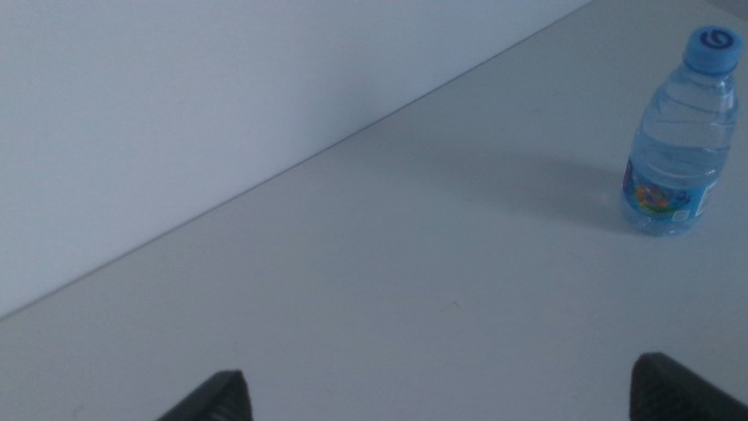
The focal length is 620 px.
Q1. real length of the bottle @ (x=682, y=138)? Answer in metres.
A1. It measures roughly 0.160 metres.

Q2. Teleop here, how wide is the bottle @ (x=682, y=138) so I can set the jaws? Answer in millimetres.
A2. Best guess: 63 millimetres.

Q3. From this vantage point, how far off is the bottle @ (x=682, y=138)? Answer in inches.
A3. Roughly 16.6 inches.

